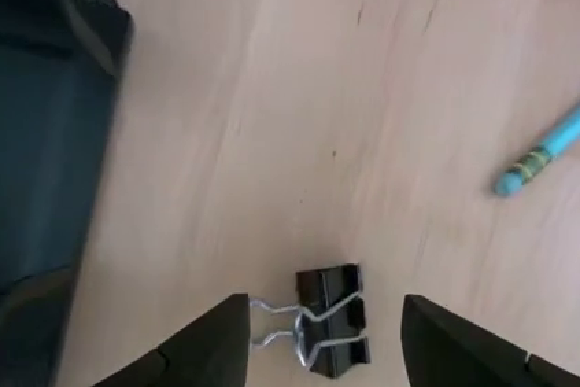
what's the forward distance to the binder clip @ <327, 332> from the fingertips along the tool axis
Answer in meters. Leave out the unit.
0.026

